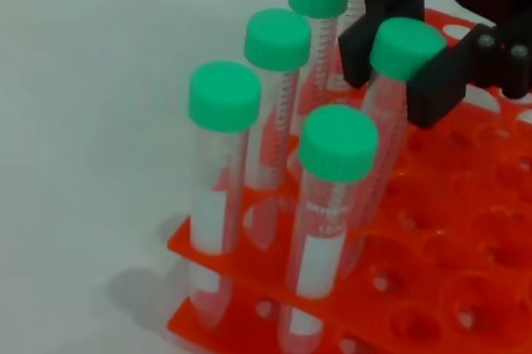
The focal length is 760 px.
Q1. I need the test tube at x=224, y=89 at the cap at x=337, y=151. Do I move it left or right in the picture?
A) left B) right
A1. B) right

Q2. To put the cap at x=337, y=151 at the test tube, which way in the frame must it move? Pick up or down.
A) up B) down
A2. A) up

Q3. The cap at x=337, y=151 narrower than 4.5 cm?
A) No B) Yes
A3. B) Yes

